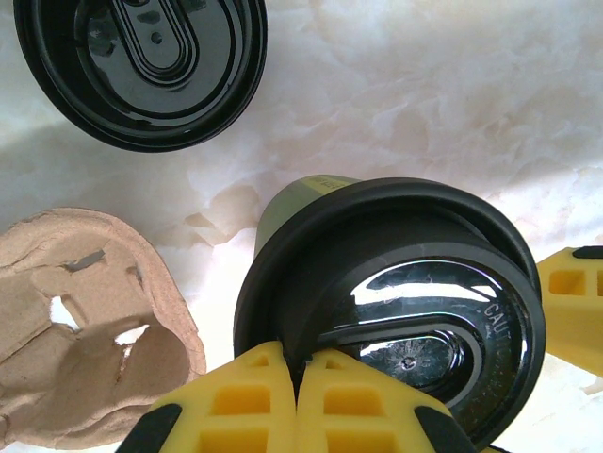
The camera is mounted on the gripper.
Roughly how far is the spot at pixel 439,421 from the spot at pixel 209,92 in the actual scene? Use a full sentence.
Answer: Measured in 3D, the distance from the spot at pixel 439,421 to the spot at pixel 209,92 is 14.6 centimeters.
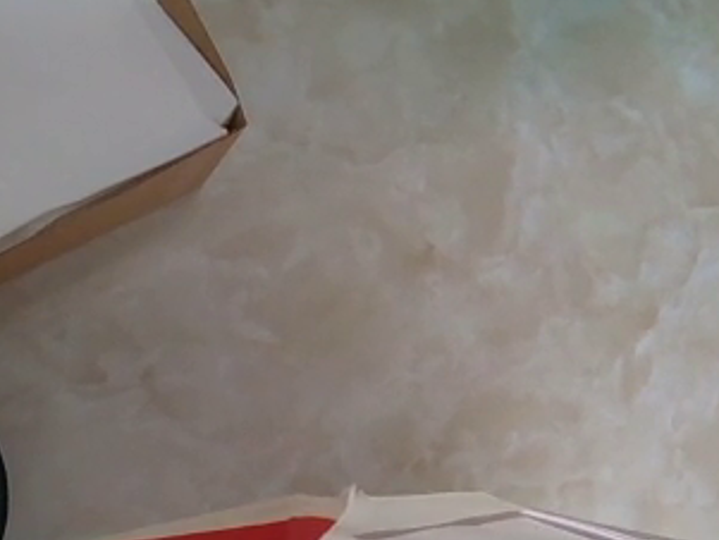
Roughly how far is the spot at pixel 662,450 from the spot at pixel 156,419 in the actual scene? Use a full sentence.
Answer: Measured in 3D, the distance from the spot at pixel 662,450 to the spot at pixel 156,419 is 23.3 centimeters.
